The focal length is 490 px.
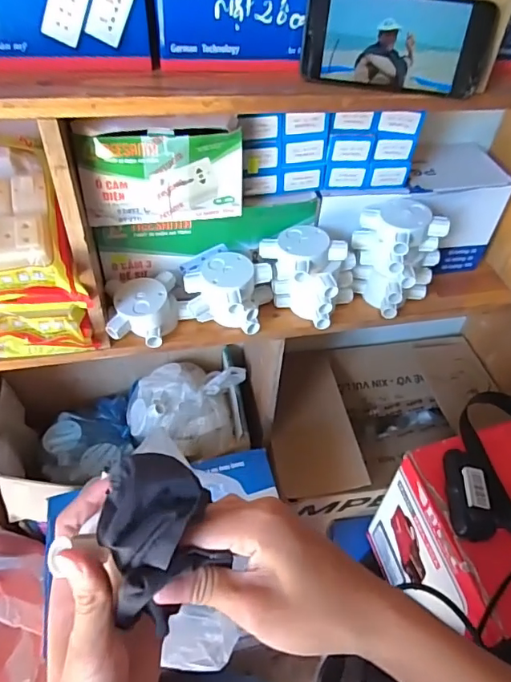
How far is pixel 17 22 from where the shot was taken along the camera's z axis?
0.419m

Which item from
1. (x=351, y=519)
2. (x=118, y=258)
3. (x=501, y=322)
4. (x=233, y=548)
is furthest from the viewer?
(x=501, y=322)

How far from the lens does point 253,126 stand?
0.551m

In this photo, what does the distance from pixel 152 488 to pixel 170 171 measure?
35.4 centimetres

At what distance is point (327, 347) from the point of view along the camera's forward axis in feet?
3.302

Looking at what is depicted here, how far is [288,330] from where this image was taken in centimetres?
68.1

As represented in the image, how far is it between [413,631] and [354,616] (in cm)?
3.4

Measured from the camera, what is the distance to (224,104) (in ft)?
1.456

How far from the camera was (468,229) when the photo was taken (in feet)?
2.337

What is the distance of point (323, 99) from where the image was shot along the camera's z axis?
46.2 centimetres

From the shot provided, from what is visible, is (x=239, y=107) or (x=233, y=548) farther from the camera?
(x=239, y=107)

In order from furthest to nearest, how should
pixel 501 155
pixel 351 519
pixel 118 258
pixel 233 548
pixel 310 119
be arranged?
pixel 351 519
pixel 501 155
pixel 118 258
pixel 310 119
pixel 233 548

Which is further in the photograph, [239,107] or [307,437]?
[307,437]

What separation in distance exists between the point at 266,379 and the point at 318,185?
0.294 metres

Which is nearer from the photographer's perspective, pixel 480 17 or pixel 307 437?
pixel 480 17

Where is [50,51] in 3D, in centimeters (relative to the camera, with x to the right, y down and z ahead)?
(-18.1, -25.6, 44.1)

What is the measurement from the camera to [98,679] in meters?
0.258

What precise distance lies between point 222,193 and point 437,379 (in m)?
0.603

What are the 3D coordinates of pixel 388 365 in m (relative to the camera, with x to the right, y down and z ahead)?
(0.279, 0.051, 1.021)

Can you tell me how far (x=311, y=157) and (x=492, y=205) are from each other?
0.292 m

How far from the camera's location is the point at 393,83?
0.464 metres

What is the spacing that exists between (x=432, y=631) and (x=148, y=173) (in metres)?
0.457

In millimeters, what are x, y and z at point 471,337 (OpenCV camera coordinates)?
(454, -8, 1024)
